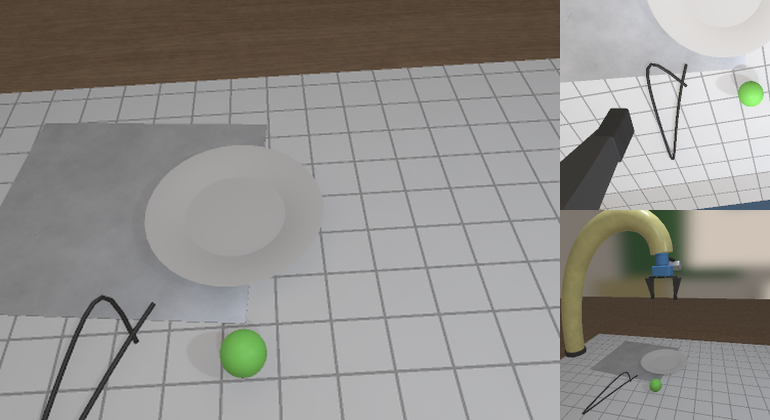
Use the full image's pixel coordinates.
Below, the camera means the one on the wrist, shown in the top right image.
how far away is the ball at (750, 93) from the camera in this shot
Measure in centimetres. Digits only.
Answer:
39.5
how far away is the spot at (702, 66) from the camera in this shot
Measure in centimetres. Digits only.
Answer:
42.3
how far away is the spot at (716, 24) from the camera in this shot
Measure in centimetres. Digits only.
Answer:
37.5
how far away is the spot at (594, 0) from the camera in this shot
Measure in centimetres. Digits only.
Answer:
39.7
